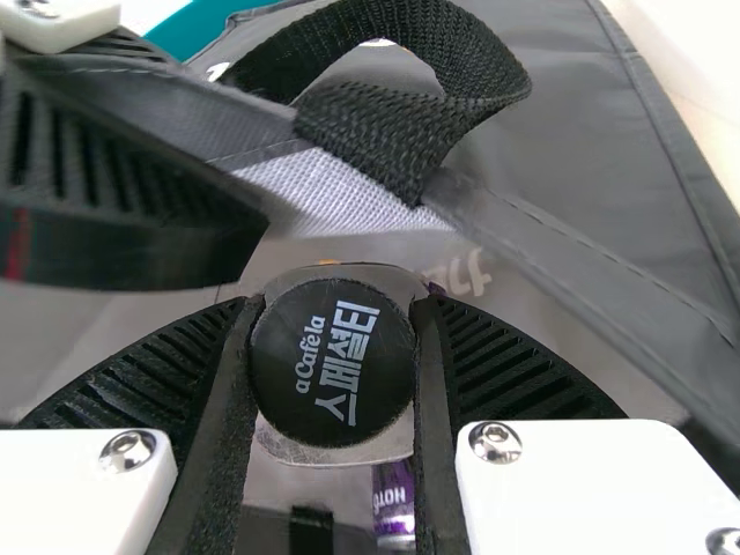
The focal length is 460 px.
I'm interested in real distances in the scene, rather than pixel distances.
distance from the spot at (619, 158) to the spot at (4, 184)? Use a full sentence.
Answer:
The estimated distance from the spot at (4, 184) to the spot at (619, 158) is 37.6 cm.
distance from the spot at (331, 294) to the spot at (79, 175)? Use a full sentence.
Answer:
The estimated distance from the spot at (79, 175) to the spot at (331, 294) is 5.4 cm.
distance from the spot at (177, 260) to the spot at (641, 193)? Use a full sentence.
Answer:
The estimated distance from the spot at (641, 193) to the spot at (177, 260) is 33.4 cm.
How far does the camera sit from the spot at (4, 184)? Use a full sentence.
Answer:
Along the camera's viewing axis, the spot at (4, 184) is 7.7 cm out.
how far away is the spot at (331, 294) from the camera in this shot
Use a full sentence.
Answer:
Seen from the camera, the spot at (331, 294) lies at a depth of 9.7 cm.
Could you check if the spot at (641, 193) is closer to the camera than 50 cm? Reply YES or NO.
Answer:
YES
